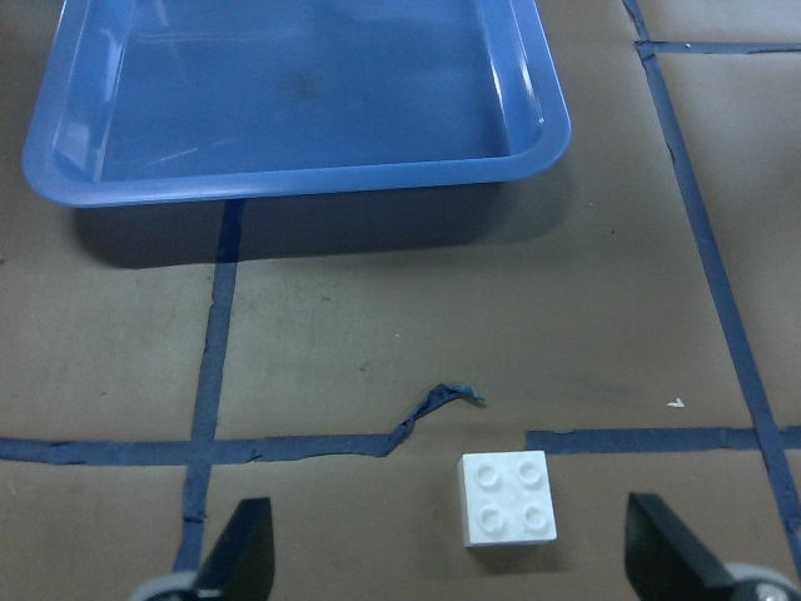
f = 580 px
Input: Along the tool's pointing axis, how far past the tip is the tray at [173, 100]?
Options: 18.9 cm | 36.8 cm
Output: 18.9 cm
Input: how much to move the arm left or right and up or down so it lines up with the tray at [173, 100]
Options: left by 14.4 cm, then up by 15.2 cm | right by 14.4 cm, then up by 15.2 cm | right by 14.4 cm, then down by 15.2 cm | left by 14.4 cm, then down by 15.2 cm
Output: left by 14.4 cm, then up by 15.2 cm
